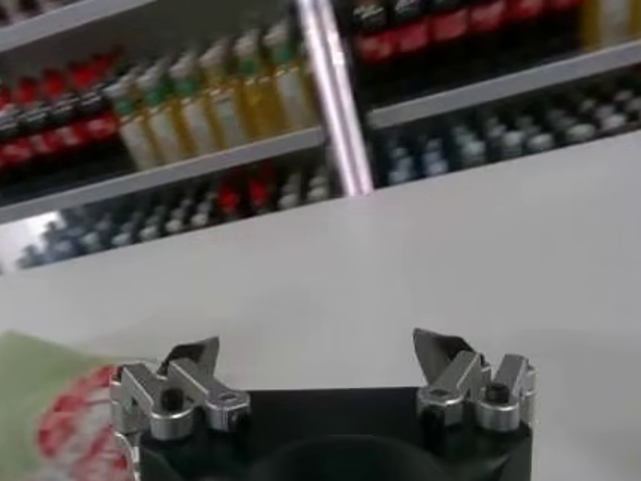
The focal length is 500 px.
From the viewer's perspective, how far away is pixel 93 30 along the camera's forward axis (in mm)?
1295

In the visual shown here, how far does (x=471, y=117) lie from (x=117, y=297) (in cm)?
98.3

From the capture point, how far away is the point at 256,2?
4.127 feet

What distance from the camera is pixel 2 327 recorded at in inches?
19.75

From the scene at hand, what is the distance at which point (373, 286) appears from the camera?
1.303 feet

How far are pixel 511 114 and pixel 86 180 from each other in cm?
102.1

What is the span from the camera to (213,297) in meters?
0.446

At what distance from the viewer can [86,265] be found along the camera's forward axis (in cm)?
57.3

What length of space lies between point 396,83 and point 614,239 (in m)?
0.727

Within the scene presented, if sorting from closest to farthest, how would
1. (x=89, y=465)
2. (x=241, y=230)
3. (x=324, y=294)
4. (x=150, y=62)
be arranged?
(x=89, y=465), (x=324, y=294), (x=241, y=230), (x=150, y=62)

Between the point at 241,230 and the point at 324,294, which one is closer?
the point at 324,294

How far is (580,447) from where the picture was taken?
0.244 metres

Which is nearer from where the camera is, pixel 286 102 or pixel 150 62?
pixel 286 102

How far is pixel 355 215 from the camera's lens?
0.505m

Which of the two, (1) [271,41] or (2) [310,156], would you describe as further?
(2) [310,156]

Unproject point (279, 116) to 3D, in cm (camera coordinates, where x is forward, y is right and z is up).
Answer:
(105.6, -8.9, 26.5)

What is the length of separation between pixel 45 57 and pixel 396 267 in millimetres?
1354

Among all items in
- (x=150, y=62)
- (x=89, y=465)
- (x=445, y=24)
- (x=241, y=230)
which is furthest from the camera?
(x=150, y=62)

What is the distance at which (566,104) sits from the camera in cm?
117.0

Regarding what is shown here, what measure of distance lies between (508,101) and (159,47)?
90.8 centimetres

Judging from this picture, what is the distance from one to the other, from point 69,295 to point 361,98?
0.626 meters

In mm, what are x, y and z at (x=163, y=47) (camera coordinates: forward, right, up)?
(1305, -418, 514)

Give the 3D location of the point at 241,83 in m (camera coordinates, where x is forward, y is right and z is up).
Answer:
(1.042, -0.167, 0.332)
